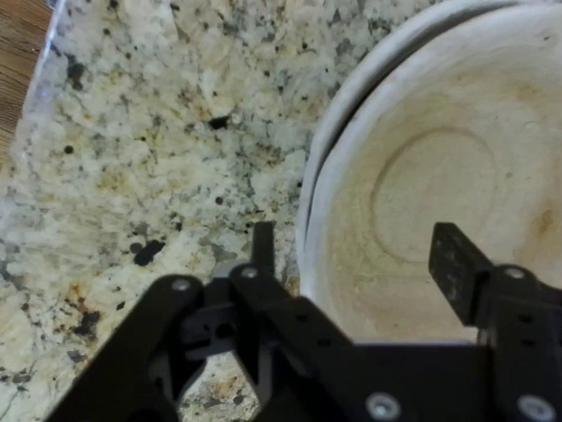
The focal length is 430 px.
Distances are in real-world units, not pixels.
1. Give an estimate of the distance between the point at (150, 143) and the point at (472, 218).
The segment joining the point at (150, 143) and the point at (472, 218) has a length of 0.202 meters.
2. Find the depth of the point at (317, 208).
The point at (317, 208) appears at a camera distance of 0.179 meters.
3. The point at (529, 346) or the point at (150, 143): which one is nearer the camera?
From the camera's viewpoint, the closer of the point at (529, 346) and the point at (150, 143) is the point at (529, 346).
